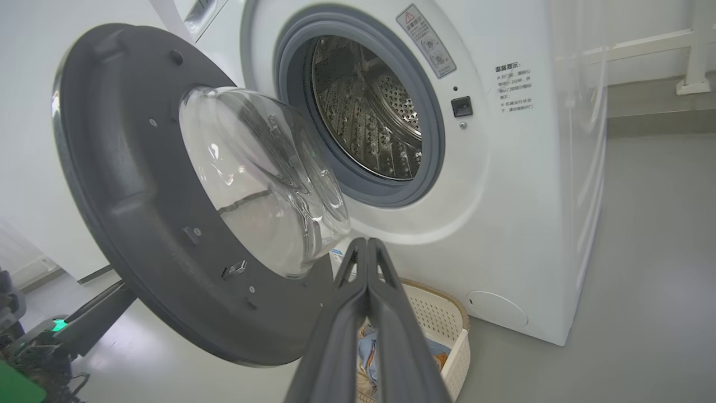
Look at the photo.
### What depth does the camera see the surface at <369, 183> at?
Somewhere near 530 millimeters.

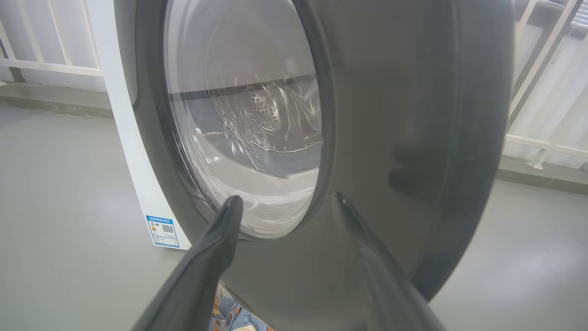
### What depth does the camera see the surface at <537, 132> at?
Somewhere near 1097 millimeters.

